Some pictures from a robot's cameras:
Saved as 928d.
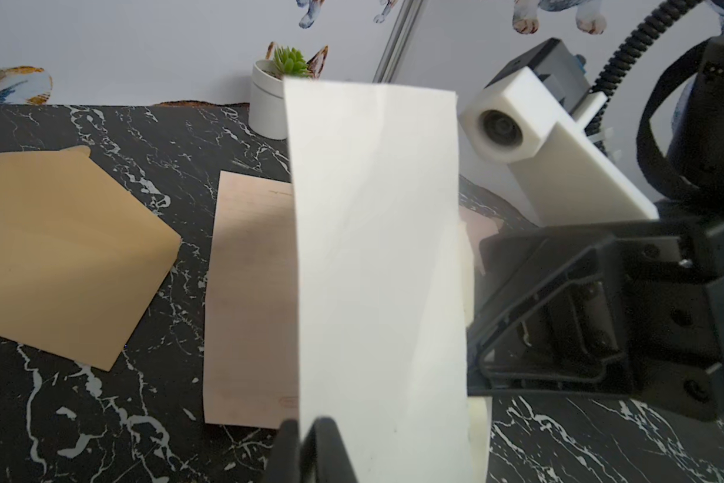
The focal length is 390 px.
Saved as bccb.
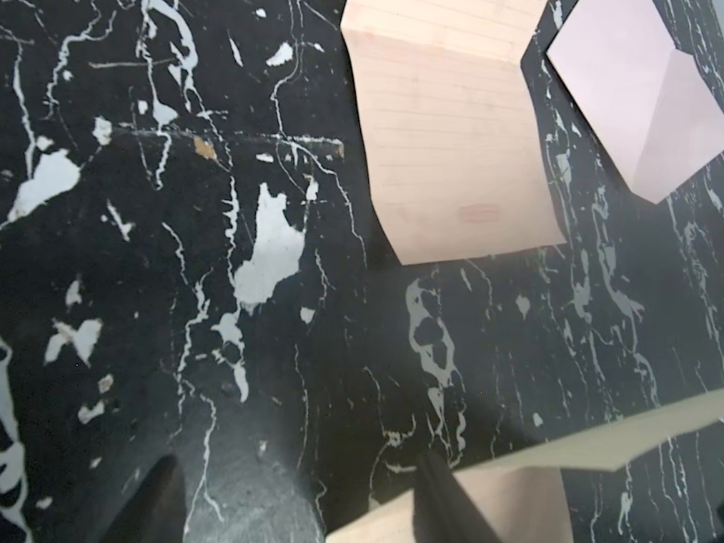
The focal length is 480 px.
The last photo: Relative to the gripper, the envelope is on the right.
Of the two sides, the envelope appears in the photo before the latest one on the left.
